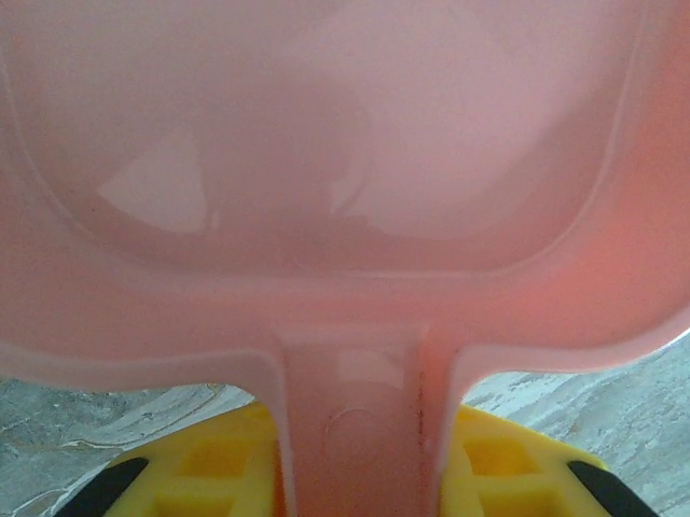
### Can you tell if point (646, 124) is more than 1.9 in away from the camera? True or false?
true

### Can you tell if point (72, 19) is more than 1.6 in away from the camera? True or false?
true

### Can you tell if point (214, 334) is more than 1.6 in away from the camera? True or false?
true

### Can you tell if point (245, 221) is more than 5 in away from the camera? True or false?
false

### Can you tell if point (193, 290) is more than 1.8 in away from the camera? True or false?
true

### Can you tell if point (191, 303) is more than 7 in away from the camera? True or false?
false

